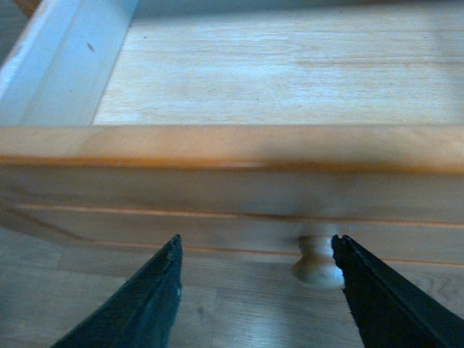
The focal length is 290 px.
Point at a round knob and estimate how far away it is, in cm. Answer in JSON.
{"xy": [317, 264], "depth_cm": 10.8}
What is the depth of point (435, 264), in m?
0.147
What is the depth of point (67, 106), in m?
0.203
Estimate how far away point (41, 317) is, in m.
0.478
